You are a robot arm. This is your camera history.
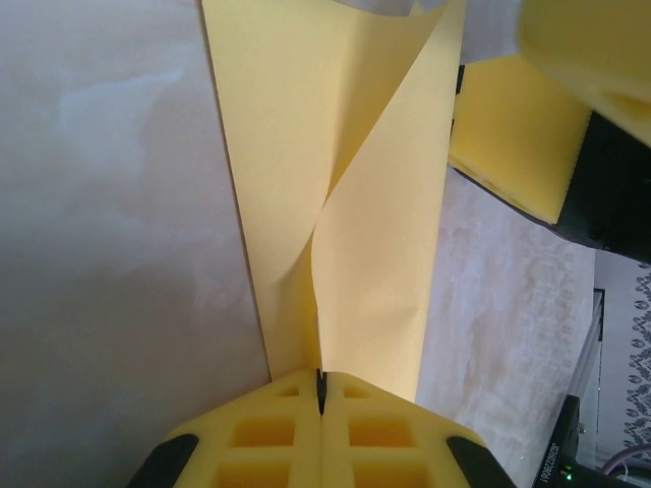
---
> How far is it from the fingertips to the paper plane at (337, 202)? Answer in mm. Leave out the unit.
45
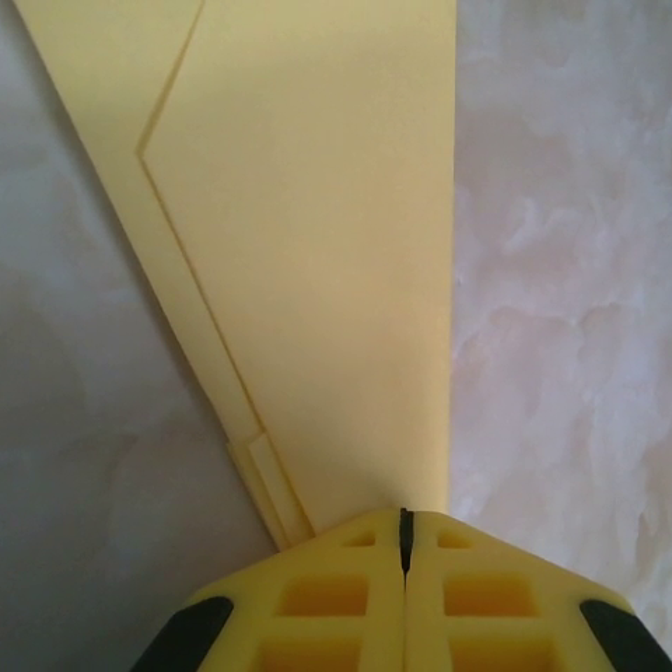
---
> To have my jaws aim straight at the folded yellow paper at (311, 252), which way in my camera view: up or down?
up
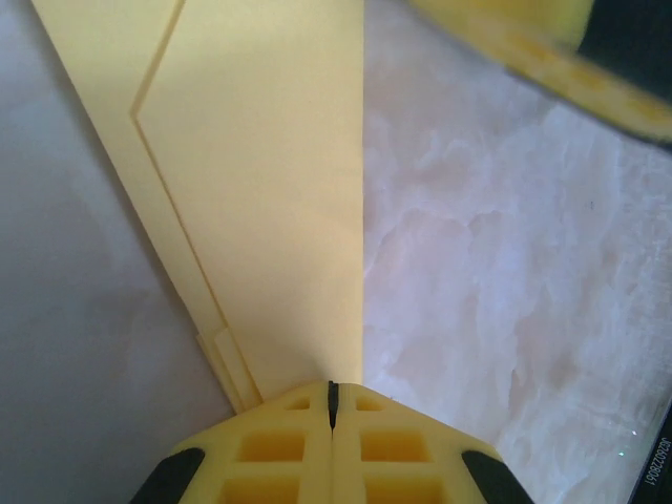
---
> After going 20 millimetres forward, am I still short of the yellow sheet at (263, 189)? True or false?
false
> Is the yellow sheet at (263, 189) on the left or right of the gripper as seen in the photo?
left
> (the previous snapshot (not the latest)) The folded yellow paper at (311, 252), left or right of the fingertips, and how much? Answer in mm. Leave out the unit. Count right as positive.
-14
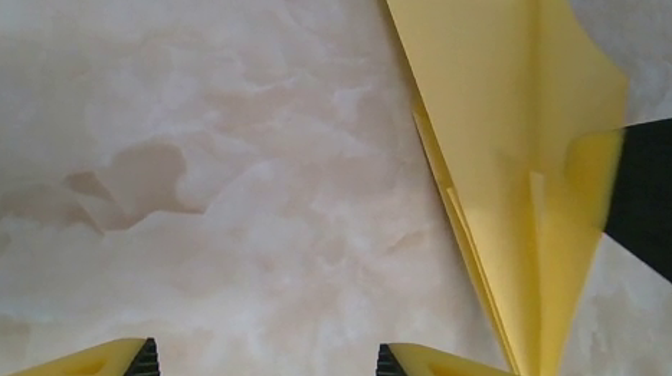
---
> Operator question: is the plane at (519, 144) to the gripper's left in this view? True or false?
false
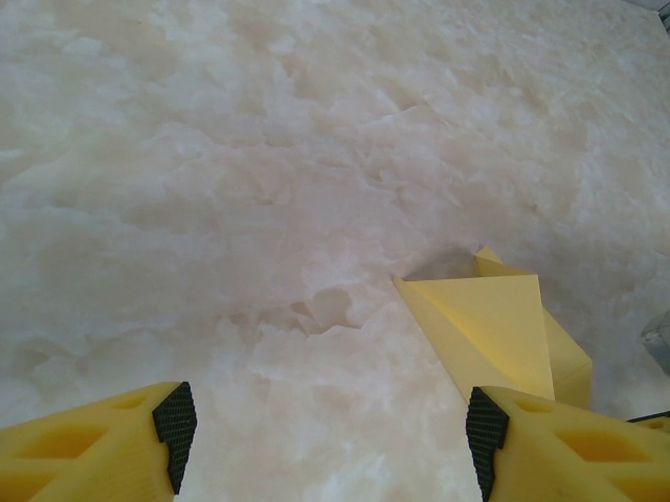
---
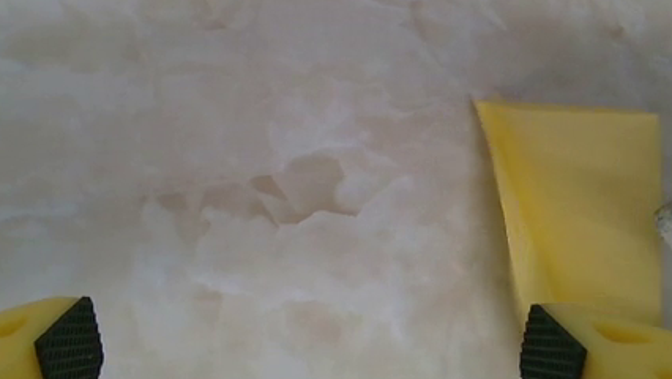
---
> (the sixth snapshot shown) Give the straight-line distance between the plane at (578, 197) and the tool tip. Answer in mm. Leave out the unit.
233
